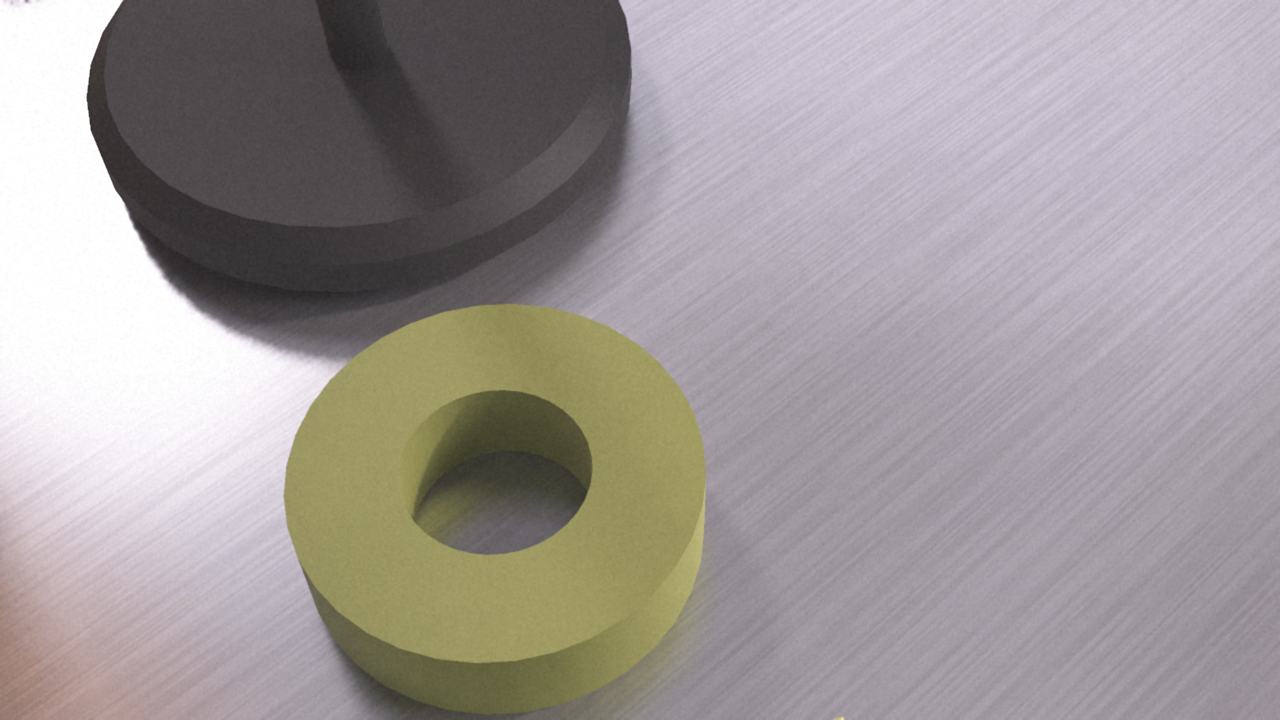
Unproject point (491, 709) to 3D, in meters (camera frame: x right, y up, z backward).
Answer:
(-0.024, -0.056, -0.256)

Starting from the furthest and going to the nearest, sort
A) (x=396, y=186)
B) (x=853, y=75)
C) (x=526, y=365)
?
1. (x=853, y=75)
2. (x=396, y=186)
3. (x=526, y=365)

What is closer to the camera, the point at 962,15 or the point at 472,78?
the point at 472,78

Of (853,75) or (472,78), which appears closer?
(472,78)

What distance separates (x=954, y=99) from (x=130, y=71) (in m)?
0.170

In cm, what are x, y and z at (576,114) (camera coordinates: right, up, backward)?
(-1.2, 4.8, -31.2)

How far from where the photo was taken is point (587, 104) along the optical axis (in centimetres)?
31.4

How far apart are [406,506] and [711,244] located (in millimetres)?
85

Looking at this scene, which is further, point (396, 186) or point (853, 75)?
point (853, 75)

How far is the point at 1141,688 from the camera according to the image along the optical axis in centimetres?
25.9

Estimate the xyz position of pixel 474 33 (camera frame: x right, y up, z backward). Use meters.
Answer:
(-0.034, 0.067, -0.326)

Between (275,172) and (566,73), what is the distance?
61mm

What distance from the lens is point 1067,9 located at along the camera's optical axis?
35.5cm

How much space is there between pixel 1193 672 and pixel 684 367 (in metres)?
0.103

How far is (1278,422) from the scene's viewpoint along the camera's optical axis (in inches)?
11.39

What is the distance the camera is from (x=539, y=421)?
278mm

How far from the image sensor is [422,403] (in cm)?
27.1

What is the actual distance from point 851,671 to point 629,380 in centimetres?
6.1

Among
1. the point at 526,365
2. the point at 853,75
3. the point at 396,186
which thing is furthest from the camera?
the point at 853,75

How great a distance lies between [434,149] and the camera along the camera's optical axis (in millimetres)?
307

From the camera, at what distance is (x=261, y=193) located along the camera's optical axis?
0.987 ft

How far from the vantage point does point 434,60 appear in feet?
1.055

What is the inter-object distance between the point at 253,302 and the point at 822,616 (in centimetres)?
12.5
